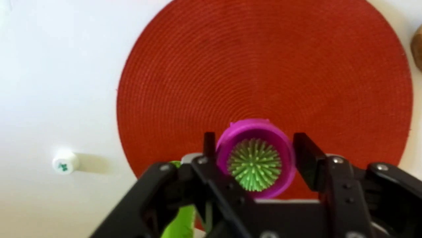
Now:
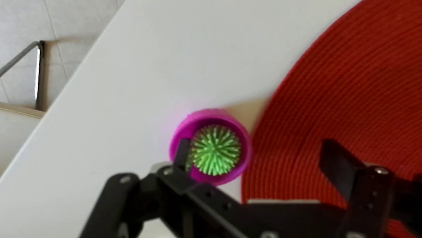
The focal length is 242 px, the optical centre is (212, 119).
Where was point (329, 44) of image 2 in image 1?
[172, 13]
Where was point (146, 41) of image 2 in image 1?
out of view
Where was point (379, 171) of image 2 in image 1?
on the gripper
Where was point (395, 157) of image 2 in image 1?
[229, 108]
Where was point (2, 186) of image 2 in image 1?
out of view
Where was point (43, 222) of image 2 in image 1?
out of view
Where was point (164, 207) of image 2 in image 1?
on the gripper
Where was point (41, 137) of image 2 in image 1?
out of view
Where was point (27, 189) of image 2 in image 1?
out of view
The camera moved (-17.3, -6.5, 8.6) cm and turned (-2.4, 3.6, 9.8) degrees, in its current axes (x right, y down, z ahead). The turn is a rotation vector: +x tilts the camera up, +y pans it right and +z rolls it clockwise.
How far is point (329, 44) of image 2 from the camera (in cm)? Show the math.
In image 1: (172, 13)
Lens distortion: small
Without the rotation = (172, 13) rotated by (2.4, -3.6, -9.8) degrees = (136, 9)
Shift in x = 136 - 329 = -193 px
Pixels from centre = 136 - 212 = -76 px
Depth = (focal length * move right - pixels from centre * move ahead) / shift = (242 * (-17.3) - (-76) * 8.6) / (-193) = (-4186.6 - (-653.6)) / (-193) = -3533 / (-193) = 18.3 cm
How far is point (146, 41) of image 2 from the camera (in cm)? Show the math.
In image 1: out of view, so can't triangulate
Depth: about 17.6 cm
